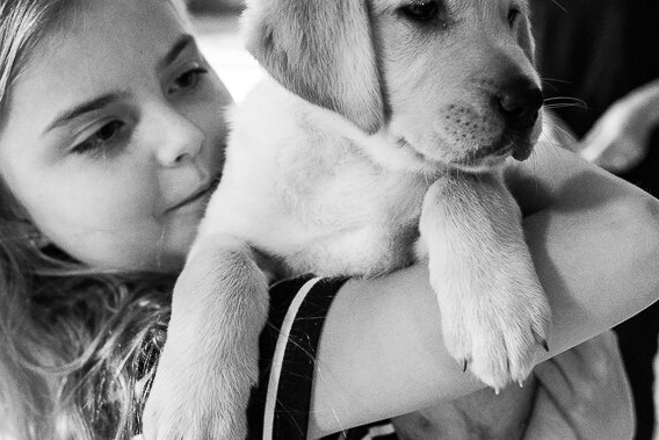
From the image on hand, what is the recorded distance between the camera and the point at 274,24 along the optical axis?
2.75 feet

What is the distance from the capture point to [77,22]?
2.80 feet

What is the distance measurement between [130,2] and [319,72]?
0.21 m

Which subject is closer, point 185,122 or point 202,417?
point 202,417

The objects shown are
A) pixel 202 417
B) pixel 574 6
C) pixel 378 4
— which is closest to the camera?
pixel 202 417

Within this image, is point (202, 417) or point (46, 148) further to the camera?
point (46, 148)

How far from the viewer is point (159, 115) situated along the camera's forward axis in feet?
2.87

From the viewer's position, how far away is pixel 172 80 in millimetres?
931

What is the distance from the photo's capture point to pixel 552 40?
5.84ft

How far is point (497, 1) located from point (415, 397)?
16.9 inches

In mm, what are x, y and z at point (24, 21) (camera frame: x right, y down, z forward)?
(-282, -186, 842)

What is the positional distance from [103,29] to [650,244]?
1.79 feet

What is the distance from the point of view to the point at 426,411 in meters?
0.94

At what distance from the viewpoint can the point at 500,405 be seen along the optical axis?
94cm

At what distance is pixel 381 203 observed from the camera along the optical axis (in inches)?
34.1

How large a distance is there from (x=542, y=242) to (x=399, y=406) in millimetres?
192

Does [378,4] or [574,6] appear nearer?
[378,4]

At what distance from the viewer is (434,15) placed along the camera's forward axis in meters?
0.88

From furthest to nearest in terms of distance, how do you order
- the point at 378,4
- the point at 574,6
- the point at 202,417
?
the point at 574,6, the point at 378,4, the point at 202,417

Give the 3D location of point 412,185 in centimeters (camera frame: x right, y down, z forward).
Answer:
(8, -4, 87)

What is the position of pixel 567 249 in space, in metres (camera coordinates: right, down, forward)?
(0.21, 0.03, 0.75)

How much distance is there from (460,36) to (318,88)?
159 millimetres

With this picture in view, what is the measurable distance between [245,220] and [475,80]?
0.26 metres
